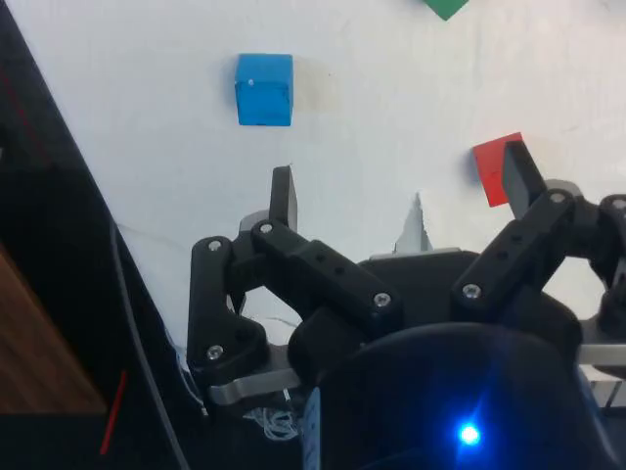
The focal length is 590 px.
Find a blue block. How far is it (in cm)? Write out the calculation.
Pixel: (265, 88)
Edge pixels: (264, 54), (264, 125)
Apparent span = 125 - 54 = 71 px
Real span ≈ 6.6 cm
Depth = focal length · real span / apparent span = 590 · 6.6 / 71 = 54.8 cm
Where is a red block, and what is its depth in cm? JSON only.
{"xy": [491, 169], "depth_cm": 62.1}
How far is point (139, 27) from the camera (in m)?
0.555
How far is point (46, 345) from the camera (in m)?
1.045
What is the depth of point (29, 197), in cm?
154.0
